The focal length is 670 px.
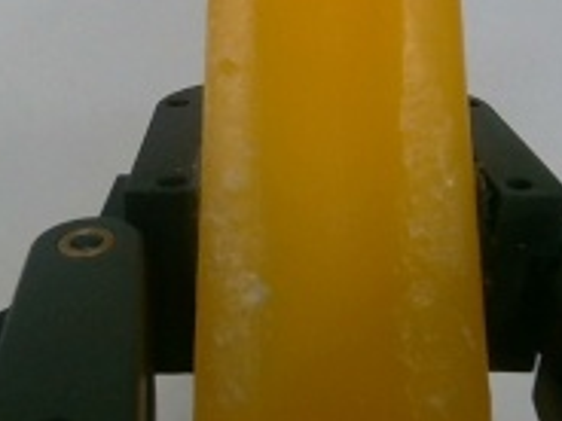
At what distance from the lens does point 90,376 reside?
59mm

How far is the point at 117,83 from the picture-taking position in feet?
0.67

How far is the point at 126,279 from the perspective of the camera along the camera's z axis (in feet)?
0.23

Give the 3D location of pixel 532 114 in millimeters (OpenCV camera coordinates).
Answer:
(83, -32, 216)

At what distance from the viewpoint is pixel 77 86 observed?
0.667 feet

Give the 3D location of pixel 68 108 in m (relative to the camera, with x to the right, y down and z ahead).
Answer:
(-0.065, -0.032, 0.201)

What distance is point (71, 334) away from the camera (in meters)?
0.06

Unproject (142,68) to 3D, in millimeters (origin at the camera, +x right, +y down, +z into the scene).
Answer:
(-44, -45, 207)

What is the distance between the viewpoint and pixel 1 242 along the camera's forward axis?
0.622ft

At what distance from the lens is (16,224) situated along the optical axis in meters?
0.19

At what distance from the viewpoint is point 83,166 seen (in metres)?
0.20

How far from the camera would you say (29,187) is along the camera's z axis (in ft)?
0.64
